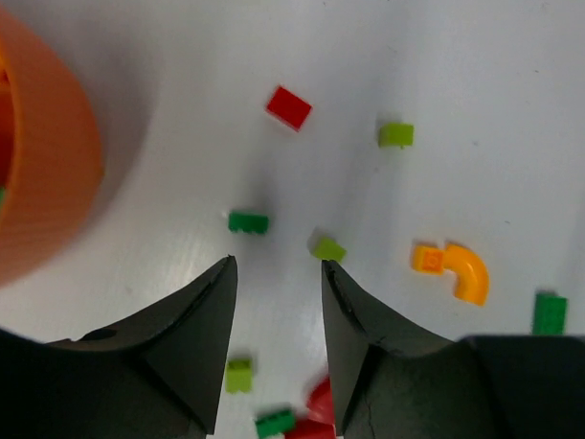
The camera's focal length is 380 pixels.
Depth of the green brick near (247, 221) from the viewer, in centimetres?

22.3 centimetres

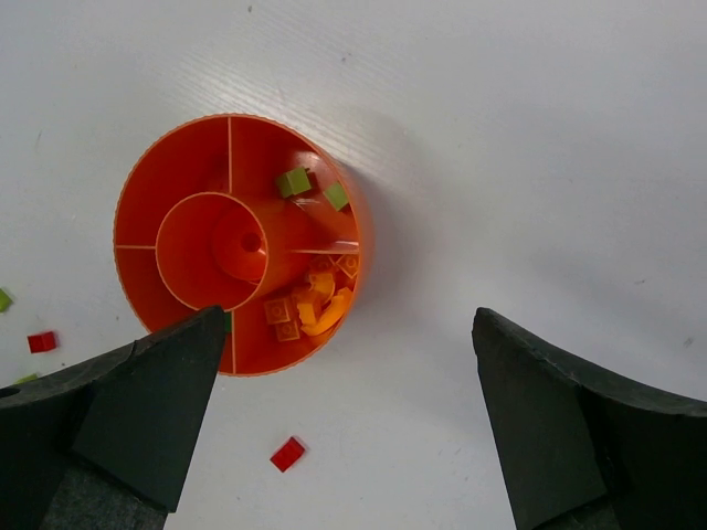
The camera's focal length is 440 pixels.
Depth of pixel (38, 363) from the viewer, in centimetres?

38.2 centimetres

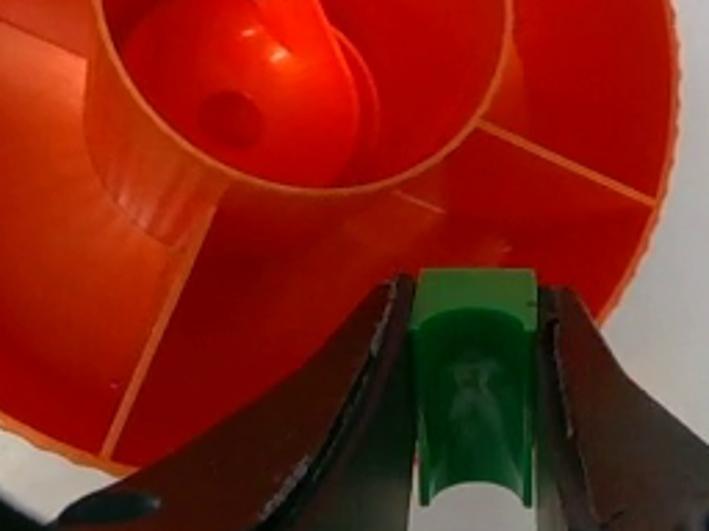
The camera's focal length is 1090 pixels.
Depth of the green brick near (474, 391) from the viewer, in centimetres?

13.4 centimetres

